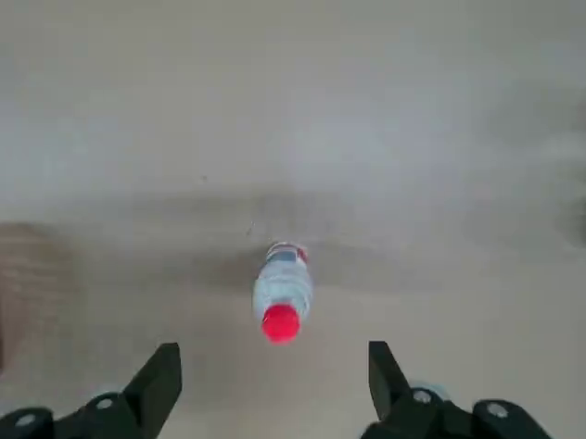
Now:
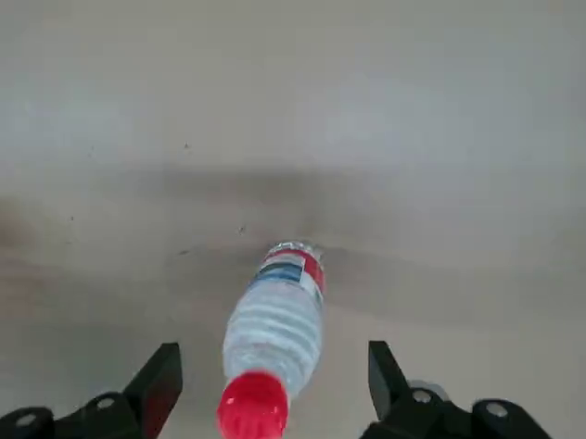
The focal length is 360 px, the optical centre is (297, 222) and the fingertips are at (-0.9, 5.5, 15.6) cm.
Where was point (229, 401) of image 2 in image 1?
[266, 319]
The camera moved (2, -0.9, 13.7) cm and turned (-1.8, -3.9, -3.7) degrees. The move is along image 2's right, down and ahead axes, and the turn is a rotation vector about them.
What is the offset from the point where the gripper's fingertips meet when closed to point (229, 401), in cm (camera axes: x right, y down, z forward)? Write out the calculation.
Same point in image 1: (266, 319)
Lens distortion: small
Without the rotation = (266, 319) rotated by (1.8, 3.9, 3.7) degrees = (285, 305)
Shift in y = 305 - 401 = -96 px
Pixels from centre = 305 - 222 = 83 px
Depth = (focal length * move down - pixels from centre * move ahead) / shift = (360 * (-0.9) - 83 * 13.7) / (-96) = (-324 - 1137.1) / (-96) = -1461.1 / (-96) = 15.2 cm
Right of the camera = (x - centre x) * depth / focal length = (229 - 297) * 15.2 / 360 = -2.9 cm
Down from the camera = (y - centre y) * depth / focal length = (401 - 222) * 15.2 / 360 = 7.6 cm
Offset = (right, down, depth) - fingertips = (-2.9, 7.6, 15.2) - (-0.9, 5.5, 15.6) = (-2.0, 2.1, -0.4) cm
Between the fingers? no
